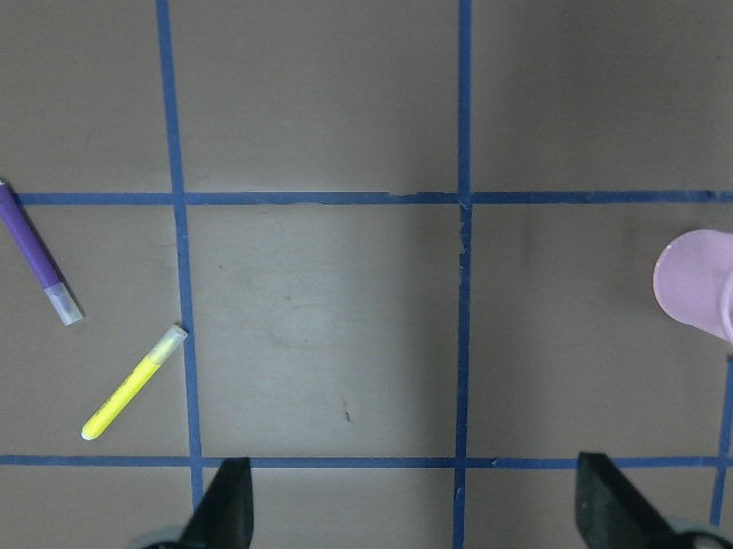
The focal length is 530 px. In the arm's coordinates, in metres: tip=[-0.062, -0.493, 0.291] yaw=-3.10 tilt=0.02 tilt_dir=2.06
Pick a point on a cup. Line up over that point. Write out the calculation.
Cup: at (693, 271)
Where the gripper would land: (384, 298)
Error right in the image ≈ 0.230 m
Error up in the image ≈ 0.026 m
Image right, in the arm's axes = (cos(yaw), sin(yaw)) = (cos(-3.10), sin(-3.10)) = (-0.999, -0.042)
Image up, in the arm's axes = (-sin(yaw), cos(yaw)) = (0.042, -0.999)
Move = error right × image right + error up × image up = 0.230 × (-0.999, -0.042) + 0.026 × (0.042, -0.999) = (-0.229, -0.036) m
Target = tip + move = (-0.062, -0.493) + (-0.229, -0.036) = (-0.291, -0.529) m
Distance to move = √((-0.229)² + (-0.036)²) = 0.232 m
Lined up to begin with (within 0.02 m)? 0.232 ≥ 0.02, so no
